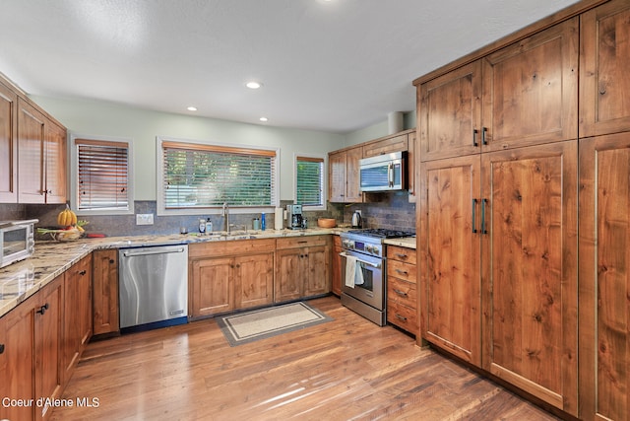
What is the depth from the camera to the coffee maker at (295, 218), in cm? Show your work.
Edges: (295, 204), (295, 229)
Physical span across the view ≈ 36.9 cm
Apparent span = 229 - 204 = 25 px
Focal length ≈ 280 px
Depth = focal length × physical span / apparent span = 280 × 36.9 / 25 = 413.3 cm
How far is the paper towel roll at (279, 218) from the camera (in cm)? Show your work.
Edges: (279, 207), (278, 230)
Physical span across the view ≈ 34.5 cm
Apparent span = √((279 - 278)² + (230 - 207)²) = 23 px
Depth = focal length × physical span / apparent span = 280 × 34.5 / 23 = 420.0 cm
